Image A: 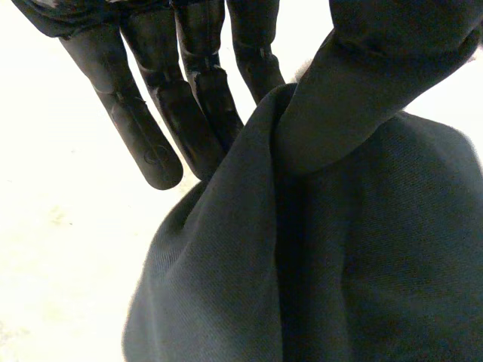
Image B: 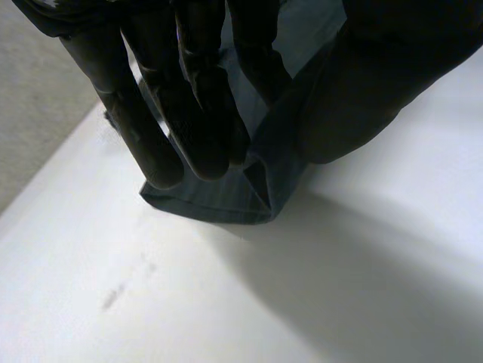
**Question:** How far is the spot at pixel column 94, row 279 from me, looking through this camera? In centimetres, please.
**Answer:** 32.4 cm

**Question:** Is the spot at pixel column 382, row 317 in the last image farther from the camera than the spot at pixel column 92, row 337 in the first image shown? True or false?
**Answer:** false

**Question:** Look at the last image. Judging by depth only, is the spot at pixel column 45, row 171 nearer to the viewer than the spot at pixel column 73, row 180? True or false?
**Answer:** false

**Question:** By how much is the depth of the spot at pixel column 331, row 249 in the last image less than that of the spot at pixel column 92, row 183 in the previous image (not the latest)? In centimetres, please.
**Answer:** 44.3 cm

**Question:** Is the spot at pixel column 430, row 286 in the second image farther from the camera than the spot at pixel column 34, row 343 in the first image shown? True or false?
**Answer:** false

